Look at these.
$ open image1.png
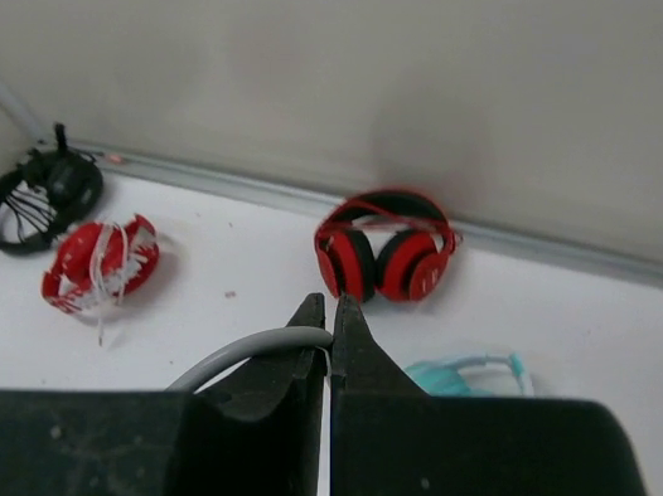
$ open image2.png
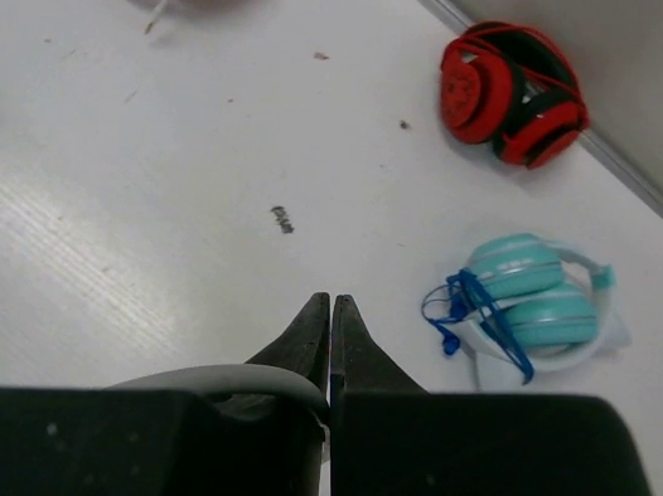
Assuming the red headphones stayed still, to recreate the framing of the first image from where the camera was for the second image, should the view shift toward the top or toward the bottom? Toward the top
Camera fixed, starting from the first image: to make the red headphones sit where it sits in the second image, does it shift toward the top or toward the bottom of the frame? Toward the top
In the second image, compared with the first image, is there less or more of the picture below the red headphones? More
